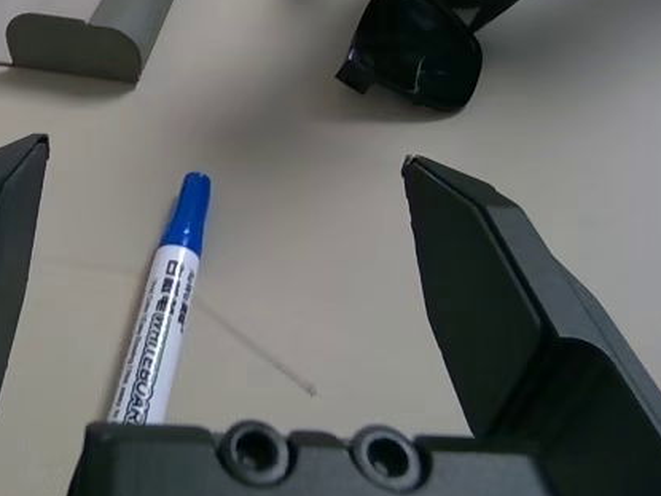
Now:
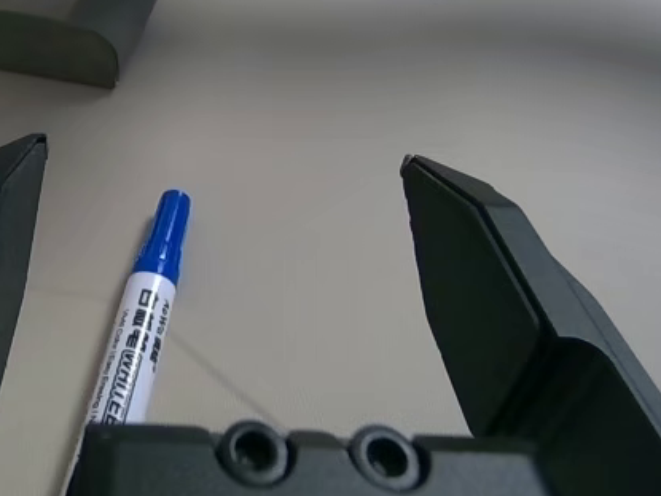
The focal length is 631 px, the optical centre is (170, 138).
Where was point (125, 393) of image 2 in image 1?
[156, 350]
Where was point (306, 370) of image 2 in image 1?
[321, 330]
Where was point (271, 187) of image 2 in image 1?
[285, 167]
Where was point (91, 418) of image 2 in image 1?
[126, 375]
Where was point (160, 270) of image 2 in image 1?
[184, 243]
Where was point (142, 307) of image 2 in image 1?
[169, 275]
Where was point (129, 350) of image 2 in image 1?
[159, 313]
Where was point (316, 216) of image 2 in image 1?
[328, 192]
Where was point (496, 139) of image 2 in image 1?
[498, 118]
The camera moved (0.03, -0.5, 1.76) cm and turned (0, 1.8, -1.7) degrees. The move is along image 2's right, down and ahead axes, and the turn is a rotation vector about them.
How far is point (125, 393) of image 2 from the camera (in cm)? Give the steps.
Match in image 1: (156, 350)
Lens distortion: small
Without the rotation = (156, 350) rotated by (0, -1.8, 1.7) degrees = (130, 349)
Parallax in y = 349 - 393 = -44 px
Pixels from centre = 349 - 138 = 211 px
Depth = (focal length * move down - pixels from centre * move ahead) / parallax = (631 * (-0.5) - 211 * 1.76) / (-44) = (-315.5 - 371.36) / (-44) = -686.86 / (-44) = 15.6 cm
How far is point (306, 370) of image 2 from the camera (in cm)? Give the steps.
Match in image 1: (321, 330)
Lens distortion: small
Without the rotation = (321, 330) rotated by (0, -1.8, 1.7) degrees = (294, 333)
Parallax in y = 333 - 370 = -37 px
Pixels from centre = 333 - 138 = 195 px
Depth = (focal length * move down - pixels from centre * move ahead) / parallax = (631 * (-0.5) - 195 * 1.76) / (-37) = (-315.5 - 343.2) / (-37) = -658.7 / (-37) = 17.8 cm
